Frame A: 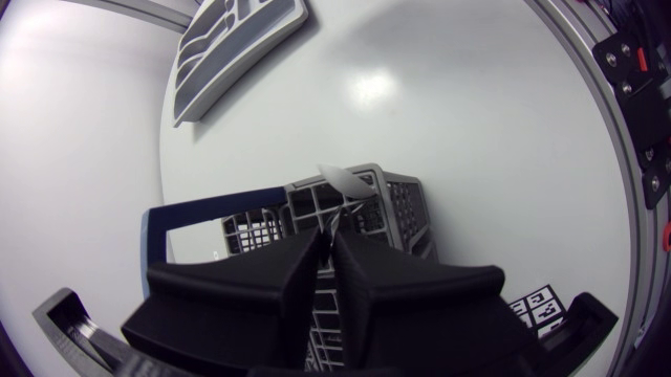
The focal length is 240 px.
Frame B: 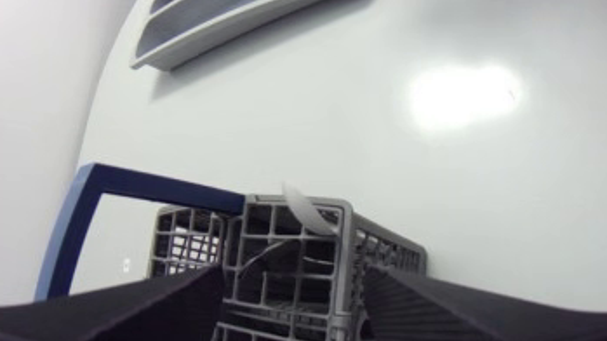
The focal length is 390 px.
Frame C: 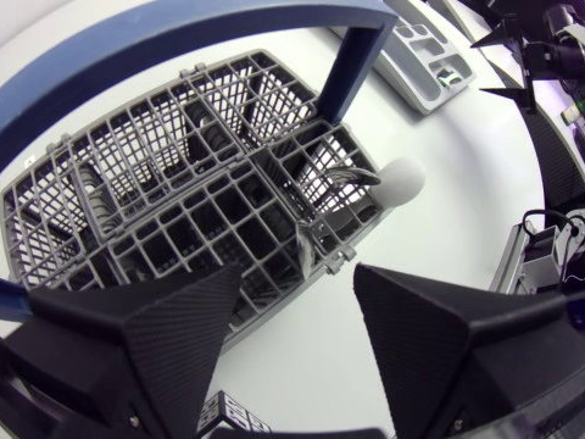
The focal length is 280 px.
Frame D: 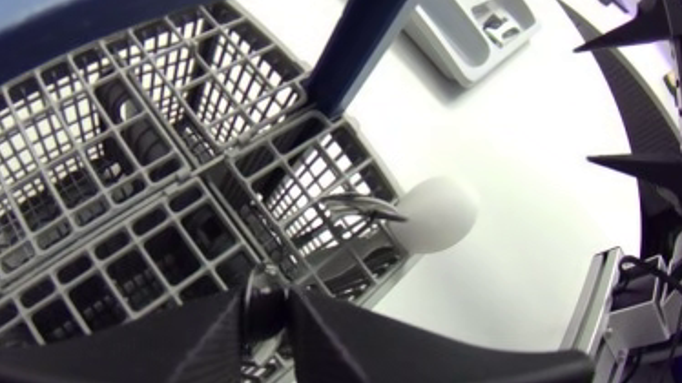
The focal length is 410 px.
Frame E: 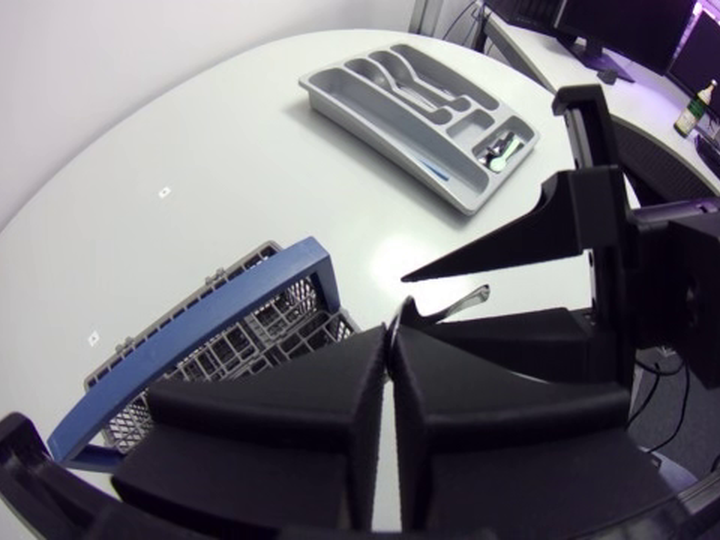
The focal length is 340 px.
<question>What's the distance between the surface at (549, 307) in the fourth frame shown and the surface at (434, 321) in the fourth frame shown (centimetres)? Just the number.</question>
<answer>15.1</answer>
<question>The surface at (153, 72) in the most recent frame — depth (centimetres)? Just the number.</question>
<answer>50.9</answer>
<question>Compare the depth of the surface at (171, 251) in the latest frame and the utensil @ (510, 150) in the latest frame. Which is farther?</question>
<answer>utensil @ (510, 150) in the latest frame</answer>
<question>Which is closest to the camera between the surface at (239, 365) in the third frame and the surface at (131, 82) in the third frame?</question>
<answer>surface at (239, 365) in the third frame</answer>
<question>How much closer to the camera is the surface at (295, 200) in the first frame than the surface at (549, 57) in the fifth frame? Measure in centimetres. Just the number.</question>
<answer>68.6</answer>
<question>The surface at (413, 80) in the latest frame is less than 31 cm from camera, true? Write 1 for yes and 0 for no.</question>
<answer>0</answer>
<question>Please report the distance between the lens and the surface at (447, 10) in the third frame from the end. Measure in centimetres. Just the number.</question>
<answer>75.2</answer>
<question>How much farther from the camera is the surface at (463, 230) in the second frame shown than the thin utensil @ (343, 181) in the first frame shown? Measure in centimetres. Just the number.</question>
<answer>15.3</answer>
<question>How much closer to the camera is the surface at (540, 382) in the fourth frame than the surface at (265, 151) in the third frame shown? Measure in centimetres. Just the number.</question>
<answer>10.8</answer>
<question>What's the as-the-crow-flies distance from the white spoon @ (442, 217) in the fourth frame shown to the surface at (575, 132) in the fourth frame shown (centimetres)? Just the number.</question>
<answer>47.8</answer>
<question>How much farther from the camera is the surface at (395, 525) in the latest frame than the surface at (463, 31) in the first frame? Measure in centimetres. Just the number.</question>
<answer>8.6</answer>
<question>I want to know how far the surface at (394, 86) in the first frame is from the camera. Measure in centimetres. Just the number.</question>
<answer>23.5</answer>
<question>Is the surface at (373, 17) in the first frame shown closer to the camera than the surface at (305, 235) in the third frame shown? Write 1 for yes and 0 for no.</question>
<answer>0</answer>
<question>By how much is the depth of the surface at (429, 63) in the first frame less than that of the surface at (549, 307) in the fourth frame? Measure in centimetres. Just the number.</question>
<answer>14.6</answer>
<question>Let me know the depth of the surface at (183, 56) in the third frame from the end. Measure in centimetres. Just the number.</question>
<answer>29.9</answer>
